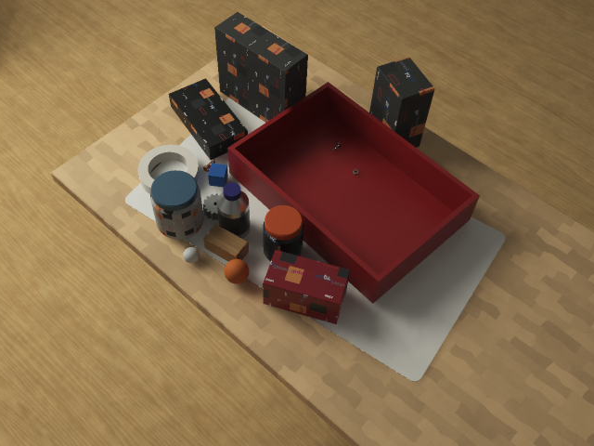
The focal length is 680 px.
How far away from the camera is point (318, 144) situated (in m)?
1.358

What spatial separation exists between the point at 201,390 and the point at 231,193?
0.939 metres

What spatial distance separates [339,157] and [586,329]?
0.538 m

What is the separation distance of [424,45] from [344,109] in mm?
1550

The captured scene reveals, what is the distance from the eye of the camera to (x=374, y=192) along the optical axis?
1.293m

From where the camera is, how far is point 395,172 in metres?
1.323

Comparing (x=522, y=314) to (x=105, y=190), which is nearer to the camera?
(x=522, y=314)

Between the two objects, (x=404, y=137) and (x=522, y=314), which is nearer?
(x=522, y=314)

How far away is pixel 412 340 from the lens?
1125 mm

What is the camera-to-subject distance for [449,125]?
8.239ft

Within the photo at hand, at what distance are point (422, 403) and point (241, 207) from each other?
0.433 meters

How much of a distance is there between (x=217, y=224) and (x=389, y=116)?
1.251ft

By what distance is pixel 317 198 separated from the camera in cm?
128.2

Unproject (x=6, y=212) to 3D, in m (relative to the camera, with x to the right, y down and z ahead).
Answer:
(-0.965, -0.035, 2.233)

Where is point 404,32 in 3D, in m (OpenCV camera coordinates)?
(0.438, -0.777, 2.799)

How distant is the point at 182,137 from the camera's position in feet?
4.475

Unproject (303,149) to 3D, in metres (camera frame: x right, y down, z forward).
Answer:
(0.014, -0.146, 1.350)

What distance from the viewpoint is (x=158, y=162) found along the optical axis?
1.319 meters

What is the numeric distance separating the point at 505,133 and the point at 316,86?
49.72 inches

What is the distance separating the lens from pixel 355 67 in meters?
2.675
